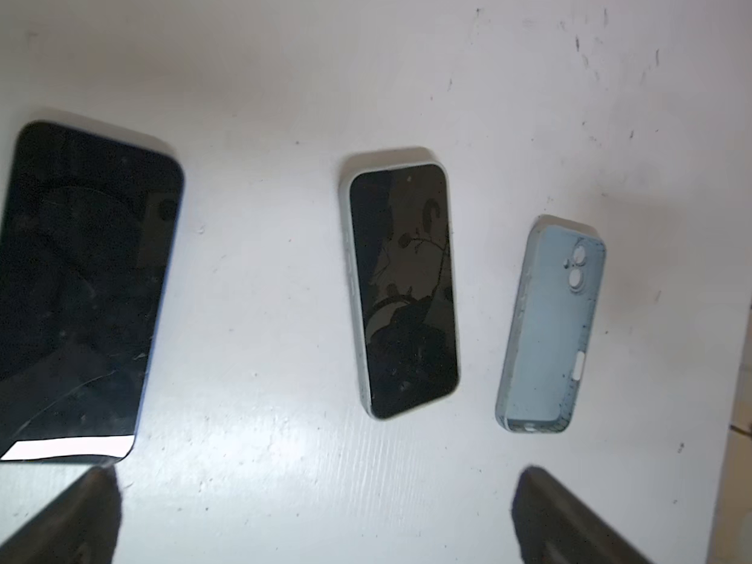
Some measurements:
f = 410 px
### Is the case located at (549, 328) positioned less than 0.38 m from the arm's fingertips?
Yes

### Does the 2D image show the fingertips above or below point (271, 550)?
Above

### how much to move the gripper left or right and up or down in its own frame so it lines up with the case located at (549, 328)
Right: 0.182 m, down: 0.100 m

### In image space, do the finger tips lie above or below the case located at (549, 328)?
Below

